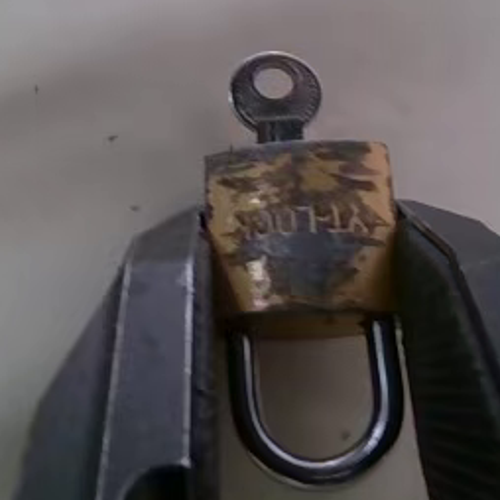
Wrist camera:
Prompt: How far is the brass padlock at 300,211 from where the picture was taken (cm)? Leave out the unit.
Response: 9.2

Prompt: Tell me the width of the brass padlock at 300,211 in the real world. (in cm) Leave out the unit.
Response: 2.0

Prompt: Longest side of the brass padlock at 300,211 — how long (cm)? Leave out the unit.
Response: 5.4

